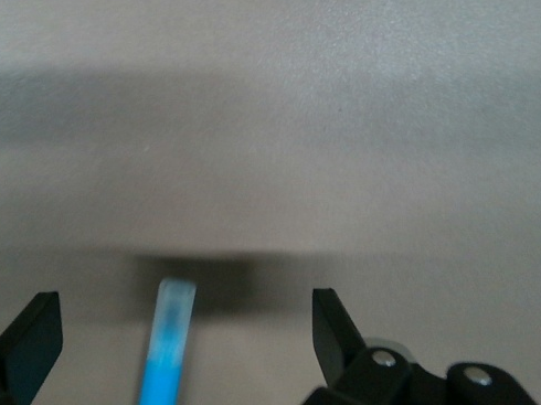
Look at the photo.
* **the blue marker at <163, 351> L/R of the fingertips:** Left
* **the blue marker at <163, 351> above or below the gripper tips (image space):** Below
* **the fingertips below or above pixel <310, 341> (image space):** Above
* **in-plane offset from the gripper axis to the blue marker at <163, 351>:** Left: 1.1 cm, then down: 2.8 cm
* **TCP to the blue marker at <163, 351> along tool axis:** 0.9 cm
